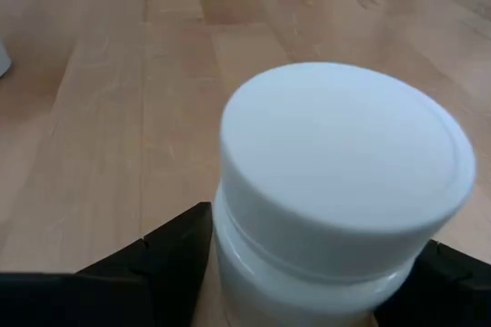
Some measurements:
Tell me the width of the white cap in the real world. ~1.8 inches.
